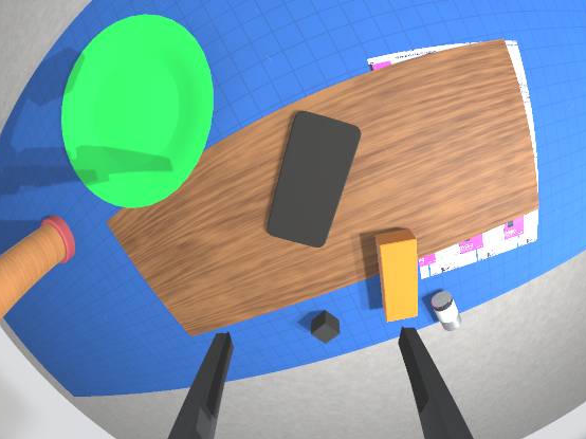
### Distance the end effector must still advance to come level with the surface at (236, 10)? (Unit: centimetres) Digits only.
24.6

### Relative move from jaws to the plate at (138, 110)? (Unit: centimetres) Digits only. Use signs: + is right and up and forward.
[-21.7, 11.1, 24.6]

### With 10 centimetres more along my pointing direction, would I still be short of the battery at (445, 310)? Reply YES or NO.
YES

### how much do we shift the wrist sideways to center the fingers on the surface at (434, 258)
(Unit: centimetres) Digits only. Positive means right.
17.1

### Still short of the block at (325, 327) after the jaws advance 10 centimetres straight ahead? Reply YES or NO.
YES

